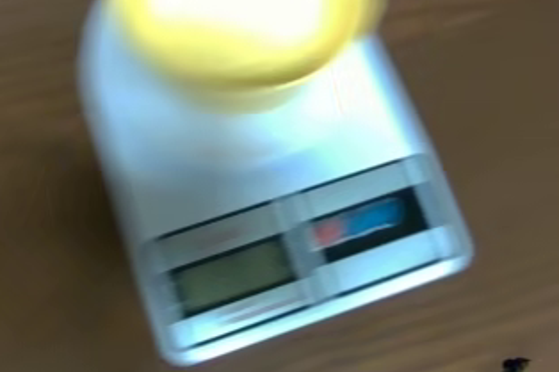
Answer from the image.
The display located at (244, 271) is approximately 0.022m in width.
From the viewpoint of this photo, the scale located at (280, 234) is 0.283m away.
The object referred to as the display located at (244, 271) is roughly 0.055m long.
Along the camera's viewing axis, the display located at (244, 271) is 0.279m out.
